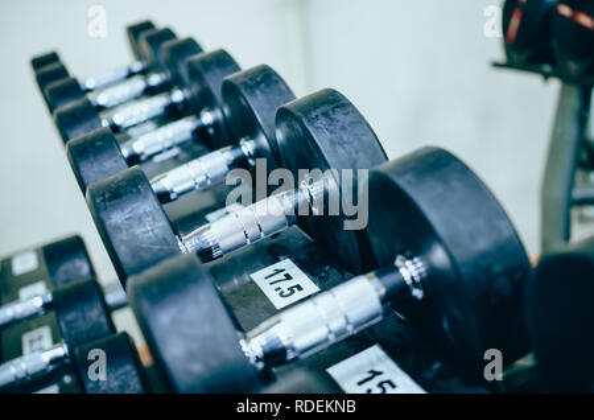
Q: Depth estimate for point (177, 281), please.
[A] 26.9 centimetres
[B] 53.3 centimetres
[C] 6.8 centimetres
[D] 13.5 centimetres
A: B
Q: Seen from the camera, which is farther off, the round weight plate located at (453, 251) or the dumbbell end cap located at (77, 119)?
[A] the round weight plate
[B] the dumbbell end cap
A: B
Q: Is the white weight label located at (372, 374) less than 20 centimetres away from where the picture was taken?
[A] Yes
[B] No
A: B
Q: Of the dumbbell located at (413, 279) and point (262, 251), which is a longer way from the camera?
[A] point (262, 251)
[B] the dumbbell located at (413, 279)
A: A
Q: Quick one: depth of point (574, 289)?
[A] 10.9 centimetres
[B] 48.9 centimetres
[C] 18.0 centimetres
[D] 29.6 centimetres
A: B
Q: Could you estimate how far the chrome dumbbell handle located at (333, 315) is from the camera?
[A] 57.0 centimetres
[B] 113.7 centimetres
[C] 28.6 centimetres
[D] 14.3 centimetres
A: A
Q: Between the round weight plate located at (453, 251) and the chrome dumbbell handle located at (333, 315), what's the distance?
[A] 18.4 centimetres
[B] 9.8 centimetres
A: B
Q: Give me the depth of point (536, 332).
[A] 25.7 centimetres
[B] 105.8 centimetres
[C] 12.7 centimetres
[D] 52.2 centimetres
A: D
